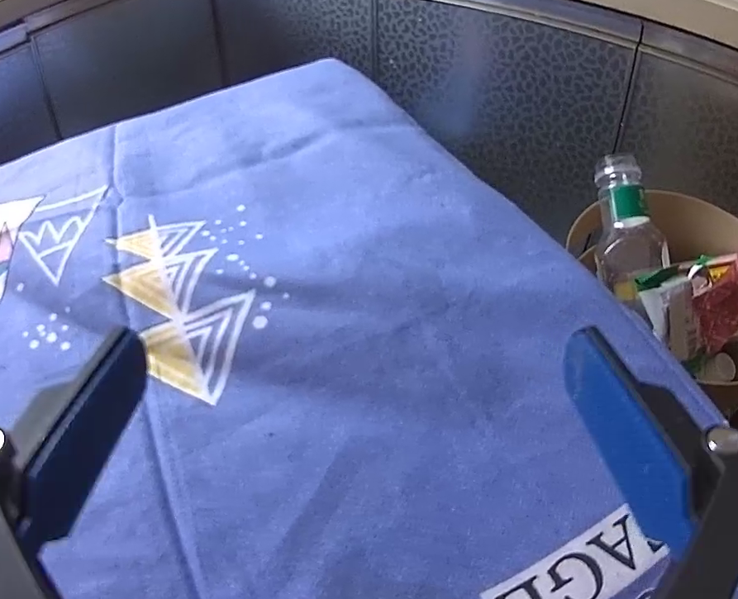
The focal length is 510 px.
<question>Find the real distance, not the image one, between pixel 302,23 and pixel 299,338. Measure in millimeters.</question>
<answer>652</answer>
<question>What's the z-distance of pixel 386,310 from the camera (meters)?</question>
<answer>0.276</answer>
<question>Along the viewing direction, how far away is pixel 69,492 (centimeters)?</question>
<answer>7.7</answer>
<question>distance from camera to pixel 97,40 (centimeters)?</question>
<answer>66.8</answer>
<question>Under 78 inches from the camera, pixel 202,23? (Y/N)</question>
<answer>Y</answer>
